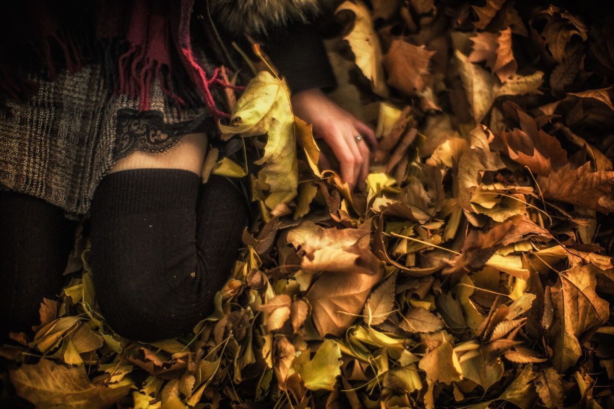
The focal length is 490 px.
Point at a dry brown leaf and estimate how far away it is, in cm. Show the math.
Location: (574, 313)
Edges: (561, 371), (585, 265)
Size in the image = √((585 − 561)² + (371 − 265)²) = 109 px
Physical size ≈ 14.2 cm
Depth = focal length × physical size ÷ size in the image = 490 × 14.2 ÷ 109 = 63.8 cm
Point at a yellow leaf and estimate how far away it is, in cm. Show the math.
Location: (280, 132)
Edges: (258, 74), (285, 201)
Size in the image = √((285 − 258)² + (201 − 74)²) = 130 px
Physical size ≈ 17.8 cm
Depth = focal length × physical size ÷ size in the image = 490 × 17.8 ÷ 130 = 67.1 cm
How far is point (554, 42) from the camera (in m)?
0.773
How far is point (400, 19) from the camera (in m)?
0.820
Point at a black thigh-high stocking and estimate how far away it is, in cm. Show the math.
Location: (162, 248)
Edges: (129, 338), (192, 172)
Size in the image = √((192 − 129)² + (338 − 172)²) = 178 px
Physical size ≈ 25.6 cm
Depth = focal length × physical size ÷ size in the image = 490 × 25.6 ÷ 178 = 70.5 cm
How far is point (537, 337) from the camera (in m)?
0.652
